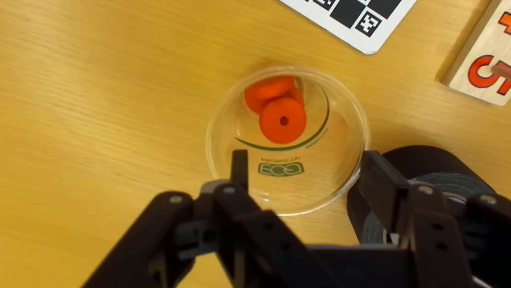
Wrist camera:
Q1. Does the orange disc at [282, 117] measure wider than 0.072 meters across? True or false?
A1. false

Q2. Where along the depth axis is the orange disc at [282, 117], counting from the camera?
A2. about 27.2 centimeters

